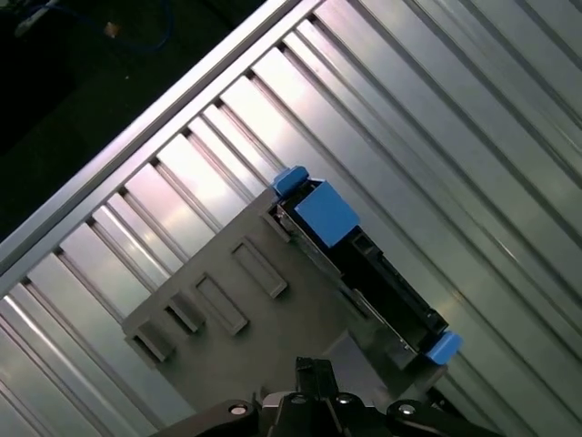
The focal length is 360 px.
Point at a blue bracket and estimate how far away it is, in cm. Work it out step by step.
Pixel: (447, 346)
Edges: (434, 361), (457, 334)
Span in the image = √((457 − 434)² + (361 − 334)²) = 35 px
Physical span ≈ 1.6 cm
Distance from the camera = focal length × physical span / span in the image = 360 × 1.6 / 35 = 16.5 cm
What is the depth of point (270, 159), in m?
0.331
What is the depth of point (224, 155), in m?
0.329
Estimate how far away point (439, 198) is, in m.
0.332
